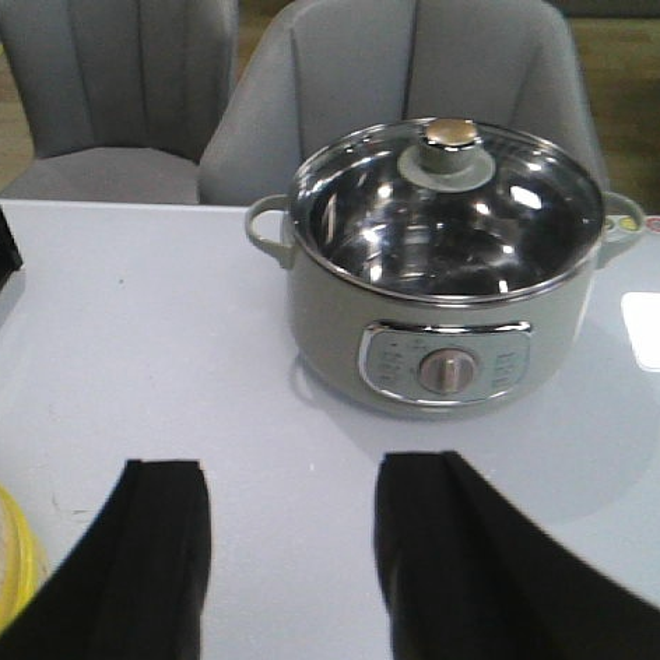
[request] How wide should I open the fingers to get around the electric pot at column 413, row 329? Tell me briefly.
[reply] Probably around 0.253 meters.
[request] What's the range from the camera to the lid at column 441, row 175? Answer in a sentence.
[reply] The depth is 0.510 meters.
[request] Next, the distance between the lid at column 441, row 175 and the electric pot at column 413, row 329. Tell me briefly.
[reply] Best guess: 0.122 meters.
